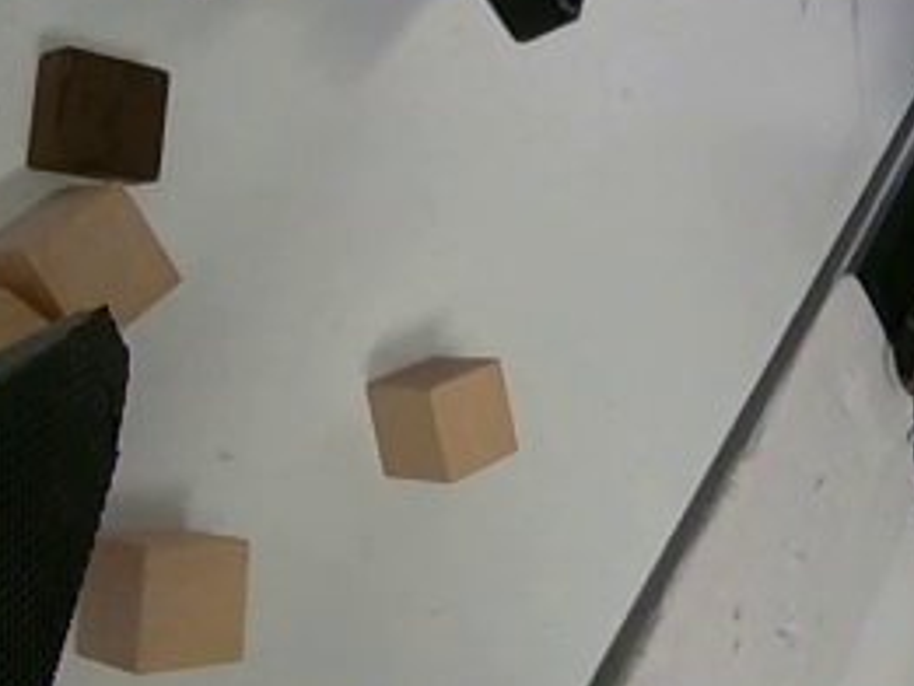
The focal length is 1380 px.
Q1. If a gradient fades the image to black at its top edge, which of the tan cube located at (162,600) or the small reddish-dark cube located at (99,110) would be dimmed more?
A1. the small reddish-dark cube

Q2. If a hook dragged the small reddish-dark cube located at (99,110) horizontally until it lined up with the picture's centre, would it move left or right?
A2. right

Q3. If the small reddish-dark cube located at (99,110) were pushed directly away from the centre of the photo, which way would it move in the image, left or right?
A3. left

